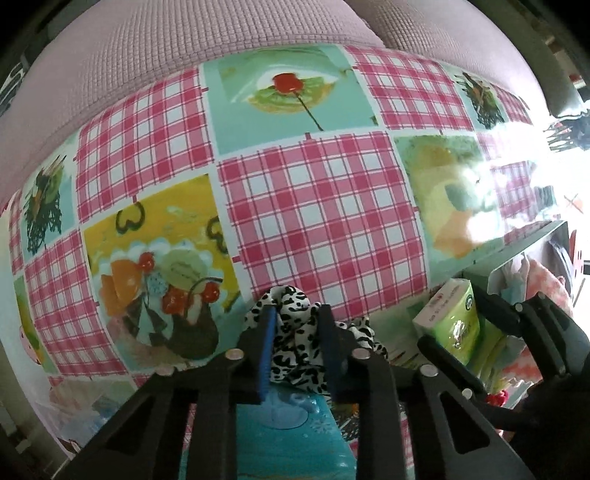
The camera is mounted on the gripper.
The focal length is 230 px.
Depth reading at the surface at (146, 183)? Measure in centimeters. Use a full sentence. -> In camera coordinates, the surface at (146, 183) has a depth of 16.4 centimeters.
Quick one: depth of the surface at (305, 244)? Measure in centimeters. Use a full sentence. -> Looking through the camera, the surface at (305, 244) is about 18.2 centimeters away.
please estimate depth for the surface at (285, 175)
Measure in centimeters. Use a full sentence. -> The range from the camera to the surface at (285, 175) is 17.7 centimeters.
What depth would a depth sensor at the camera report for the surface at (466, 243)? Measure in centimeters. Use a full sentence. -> The distance between the lens and the surface at (466, 243) is 20.3 centimeters.
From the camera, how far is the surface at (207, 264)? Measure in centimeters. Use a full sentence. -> Seen from the camera, the surface at (207, 264) lies at a depth of 17.4 centimeters.
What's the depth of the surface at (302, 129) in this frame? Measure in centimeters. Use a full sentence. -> In this image, the depth of the surface at (302, 129) is roughly 17.7 centimeters.
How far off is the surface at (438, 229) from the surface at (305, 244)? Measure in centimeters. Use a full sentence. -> The real-world distance between the surface at (305, 244) and the surface at (438, 229) is approximately 14.0 centimeters.
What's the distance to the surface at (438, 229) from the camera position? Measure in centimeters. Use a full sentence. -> The picture puts the surface at (438, 229) at a depth of 19.7 centimeters.
